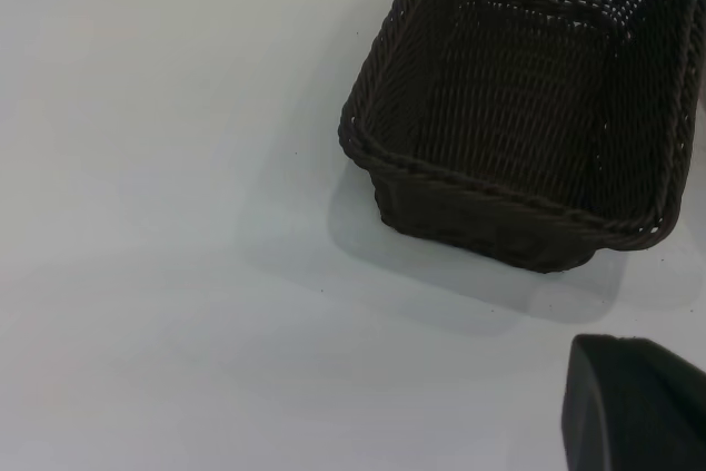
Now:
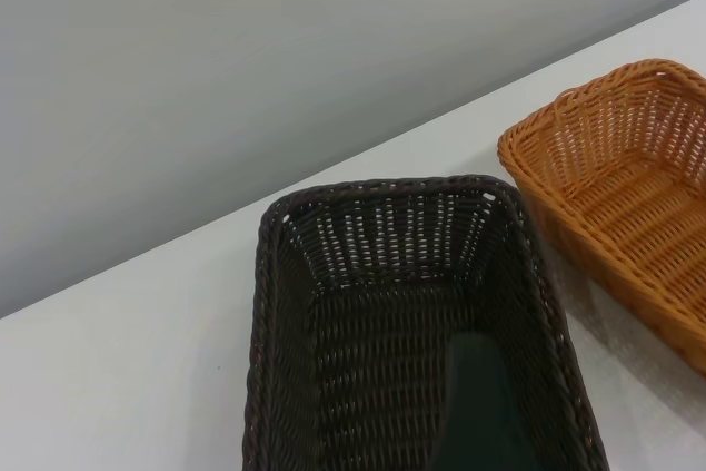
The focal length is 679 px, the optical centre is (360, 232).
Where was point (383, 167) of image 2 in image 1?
out of view
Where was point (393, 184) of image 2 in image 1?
out of view
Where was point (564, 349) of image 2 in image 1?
[694, 78]
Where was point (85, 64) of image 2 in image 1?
out of view
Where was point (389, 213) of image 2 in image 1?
out of view
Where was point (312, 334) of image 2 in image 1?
[451, 31]
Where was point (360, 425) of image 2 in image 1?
[467, 112]
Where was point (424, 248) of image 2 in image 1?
out of view
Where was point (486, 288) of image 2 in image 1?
[631, 45]
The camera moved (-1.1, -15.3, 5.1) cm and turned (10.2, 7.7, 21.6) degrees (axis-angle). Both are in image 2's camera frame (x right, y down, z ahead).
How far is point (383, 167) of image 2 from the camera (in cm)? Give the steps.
Match in image 1: out of view, so can't triangulate
Depth by eye ≈ 69.5 cm
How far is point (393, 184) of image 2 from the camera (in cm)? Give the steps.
Match in image 1: out of view, so can't triangulate
Depth by eye ≈ 53.9 cm
